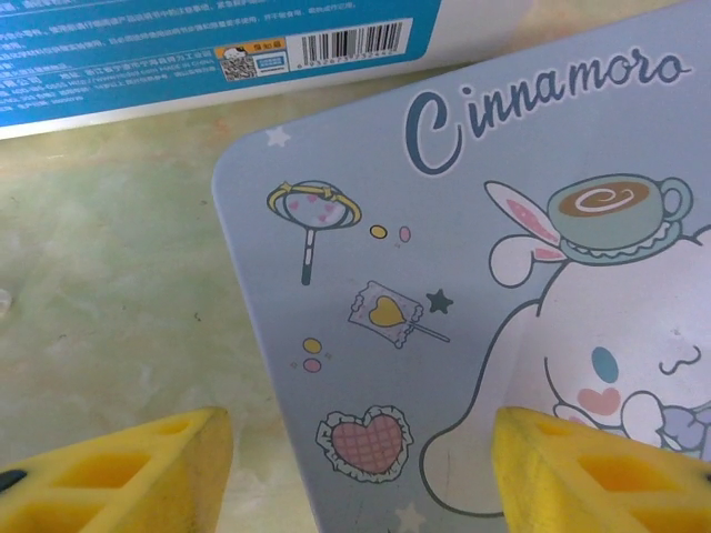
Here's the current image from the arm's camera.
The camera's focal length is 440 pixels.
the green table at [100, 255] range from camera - 18 cm
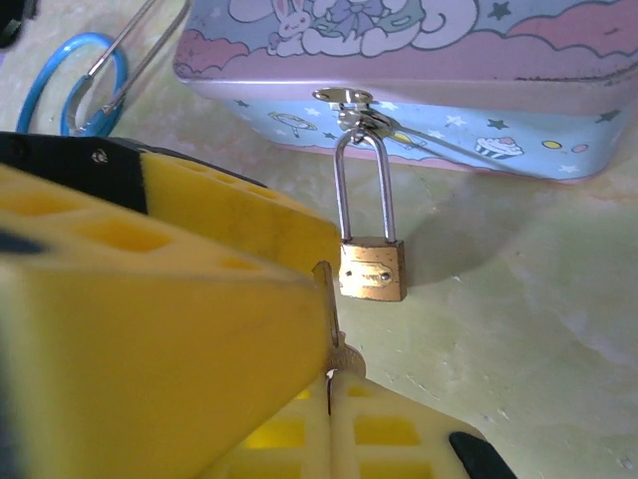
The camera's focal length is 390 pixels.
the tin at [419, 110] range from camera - 13 cm
